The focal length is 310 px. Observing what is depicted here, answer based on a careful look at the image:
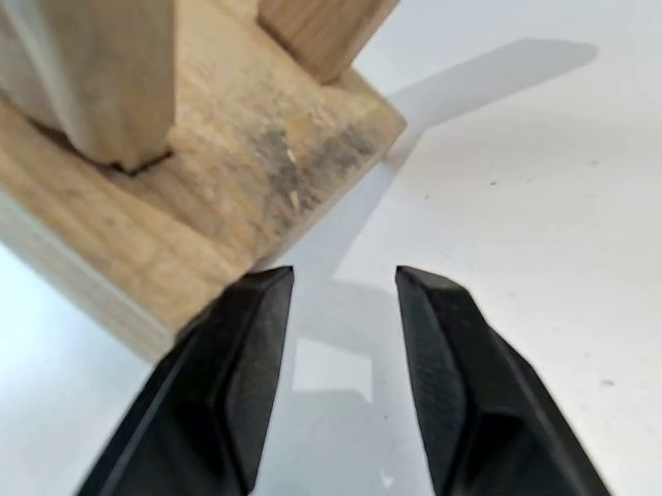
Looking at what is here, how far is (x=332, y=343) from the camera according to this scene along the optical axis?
0.399ft

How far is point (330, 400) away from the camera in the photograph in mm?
111

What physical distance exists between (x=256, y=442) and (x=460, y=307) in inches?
2.09

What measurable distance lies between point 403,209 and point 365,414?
96 millimetres

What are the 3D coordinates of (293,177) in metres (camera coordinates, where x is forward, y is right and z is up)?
(0.101, -0.013, 0.029)

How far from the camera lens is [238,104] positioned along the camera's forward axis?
0.10m

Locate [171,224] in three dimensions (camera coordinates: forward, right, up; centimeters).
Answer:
(7.3, -3.8, 1.0)

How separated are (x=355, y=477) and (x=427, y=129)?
0.18m

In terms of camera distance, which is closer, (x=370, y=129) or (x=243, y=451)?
(x=243, y=451)

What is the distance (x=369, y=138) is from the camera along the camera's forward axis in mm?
141

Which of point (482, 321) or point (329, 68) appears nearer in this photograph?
point (482, 321)

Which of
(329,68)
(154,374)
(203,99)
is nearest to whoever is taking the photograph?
(154,374)

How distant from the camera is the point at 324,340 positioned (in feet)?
0.40

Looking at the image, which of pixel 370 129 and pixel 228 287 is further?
pixel 370 129

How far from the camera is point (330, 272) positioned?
141mm

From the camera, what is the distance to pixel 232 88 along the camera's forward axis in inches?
4.13

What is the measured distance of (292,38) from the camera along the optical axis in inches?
5.12

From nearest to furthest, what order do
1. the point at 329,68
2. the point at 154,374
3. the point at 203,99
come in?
the point at 154,374 < the point at 203,99 < the point at 329,68

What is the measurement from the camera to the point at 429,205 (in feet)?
0.50

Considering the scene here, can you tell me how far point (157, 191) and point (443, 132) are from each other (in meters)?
0.16

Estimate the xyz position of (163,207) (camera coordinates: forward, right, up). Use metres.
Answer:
(0.074, -0.040, 0.014)
